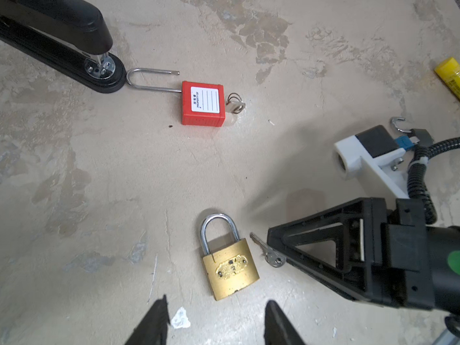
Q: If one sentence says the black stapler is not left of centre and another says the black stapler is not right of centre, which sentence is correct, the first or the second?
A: The second
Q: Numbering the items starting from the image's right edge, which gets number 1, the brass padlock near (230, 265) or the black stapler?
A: The brass padlock
